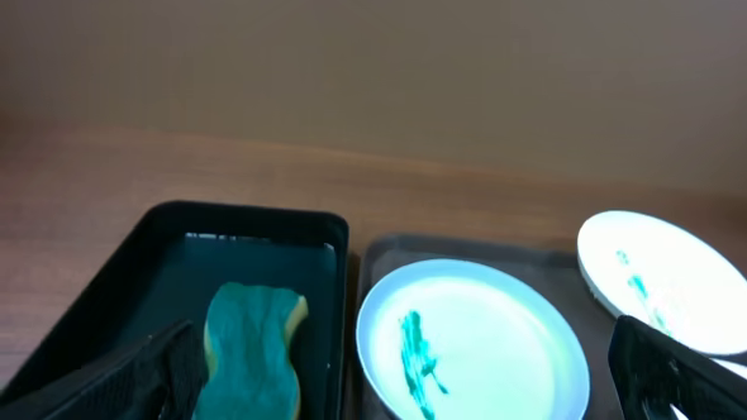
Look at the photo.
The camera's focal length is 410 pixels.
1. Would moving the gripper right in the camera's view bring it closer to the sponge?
No.
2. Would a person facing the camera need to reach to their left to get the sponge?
No.
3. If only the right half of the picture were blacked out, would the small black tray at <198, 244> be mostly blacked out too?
No.
